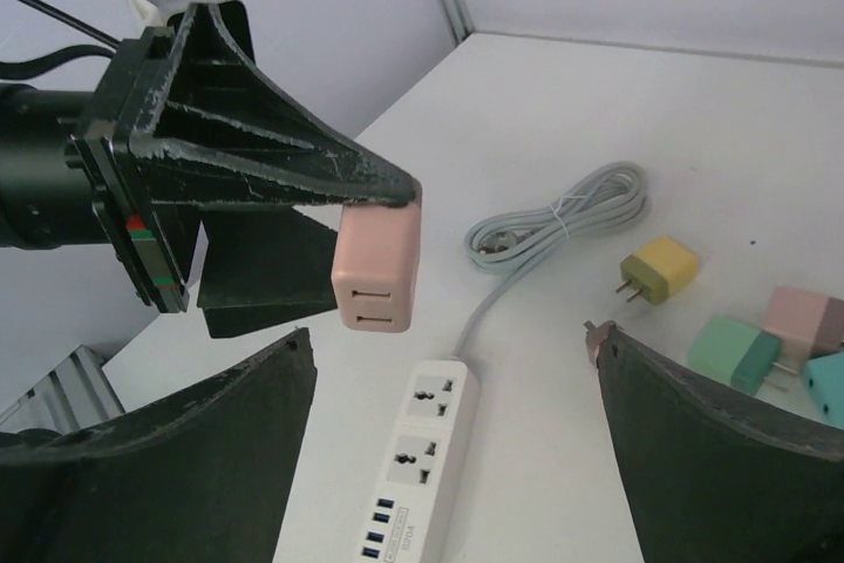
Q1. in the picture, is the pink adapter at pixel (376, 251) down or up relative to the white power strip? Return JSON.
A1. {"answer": "up"}

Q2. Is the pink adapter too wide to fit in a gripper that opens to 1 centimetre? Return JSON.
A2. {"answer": true}

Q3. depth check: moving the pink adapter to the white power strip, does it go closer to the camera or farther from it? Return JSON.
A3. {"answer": "farther"}

